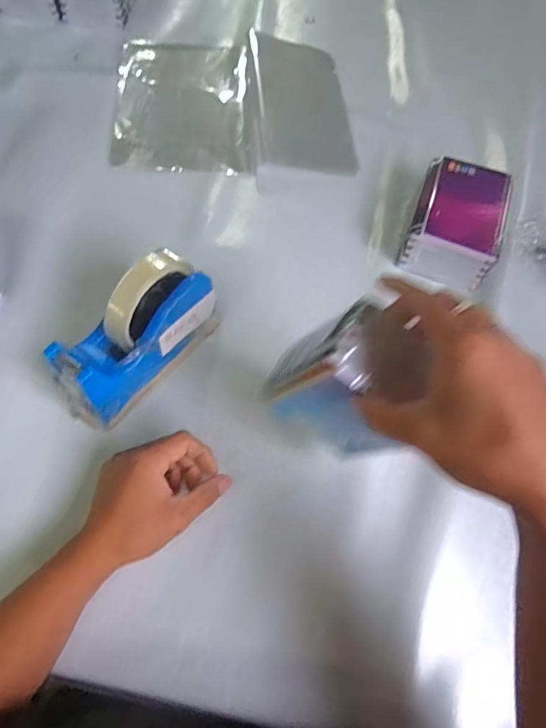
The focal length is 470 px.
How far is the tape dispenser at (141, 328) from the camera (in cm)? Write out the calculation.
Edges: (70, 409), (208, 276)
Real span ≈ 17.0 cm
Apparent span = √((208 - 70)² + (409 - 276)²) = 192 px
Distance from the camera = focal length · real span / apparent span = 470 · 17.0 / 192 = 41.6 cm
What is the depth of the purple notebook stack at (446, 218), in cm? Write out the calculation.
Edges: (481, 165), (438, 286)
Real span ≈ 14.4 cm
Apparent span = √((481 - 438)² + (286 - 165)²) = 128 px
Distance from the camera = focal length · real span / apparent span = 470 · 14.4 / 128 = 52.9 cm
